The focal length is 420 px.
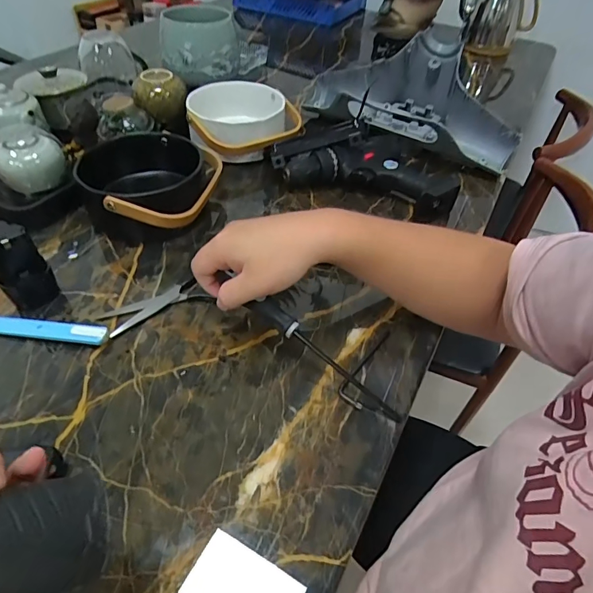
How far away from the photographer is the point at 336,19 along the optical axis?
123.6cm

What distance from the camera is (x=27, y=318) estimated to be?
0.424 m

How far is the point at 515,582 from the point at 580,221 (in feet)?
3.147

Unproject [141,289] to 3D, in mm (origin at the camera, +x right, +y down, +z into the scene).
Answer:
(-170, -7, 466)

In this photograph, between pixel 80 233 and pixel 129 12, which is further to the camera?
pixel 129 12

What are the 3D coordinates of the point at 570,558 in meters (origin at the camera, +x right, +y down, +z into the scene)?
(0.151, 0.145, 0.234)

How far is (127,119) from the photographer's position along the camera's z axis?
0.621 m

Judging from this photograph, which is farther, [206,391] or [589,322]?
[206,391]

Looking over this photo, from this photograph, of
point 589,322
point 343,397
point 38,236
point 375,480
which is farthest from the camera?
point 38,236

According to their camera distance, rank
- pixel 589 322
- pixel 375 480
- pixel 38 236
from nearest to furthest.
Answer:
pixel 589 322, pixel 375 480, pixel 38 236

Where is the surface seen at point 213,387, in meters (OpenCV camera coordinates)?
(-0.077, 0.084, 0.388)

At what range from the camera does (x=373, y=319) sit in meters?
0.451

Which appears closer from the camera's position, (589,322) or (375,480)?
(589,322)

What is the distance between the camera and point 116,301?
454mm

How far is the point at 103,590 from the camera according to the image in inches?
10.99

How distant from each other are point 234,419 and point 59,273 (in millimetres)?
271

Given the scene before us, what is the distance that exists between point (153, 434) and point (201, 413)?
0.042 m

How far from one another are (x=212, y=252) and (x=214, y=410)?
13.9cm

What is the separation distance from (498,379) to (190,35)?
0.851 m

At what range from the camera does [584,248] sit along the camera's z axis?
33.9 cm

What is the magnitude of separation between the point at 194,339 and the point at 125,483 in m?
0.142

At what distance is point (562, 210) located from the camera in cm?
96.4

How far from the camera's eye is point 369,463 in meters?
0.345
